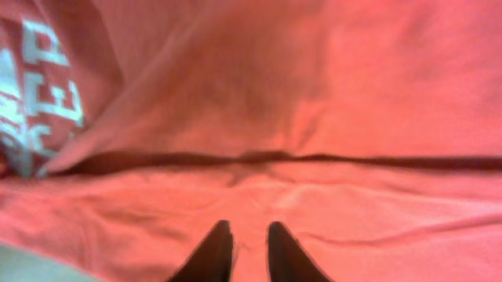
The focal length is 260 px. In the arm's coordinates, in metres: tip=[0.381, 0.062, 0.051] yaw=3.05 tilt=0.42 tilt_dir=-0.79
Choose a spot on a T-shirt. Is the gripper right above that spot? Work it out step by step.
T-shirt: pixel (253, 113)
Spot straight below the gripper: (281, 183)
Error right in the image ≈ -0.018 m
Error up in the image ≈ 0.041 m
Image right, in the arm's axes = (cos(yaw), sin(yaw)) = (cos(3.05), sin(3.05)) = (-0.996, 0.091)
Image up, in the arm's axes = (-sin(yaw), cos(yaw)) = (-0.091, -0.996)
Move = error right × image right + error up × image up = -0.018 × (-0.996, 0.091) + 0.041 × (-0.091, -0.996) = (0.014, -0.042) m
New position = tip + move = (0.381, 0.062) + (0.014, -0.042) = (0.395, 0.020) m
Distance to move = √(0.014² + (-0.042)²) = 0.044 m
Lined up (within 0.02 m)? 0.044 ≥ 0.02, so no
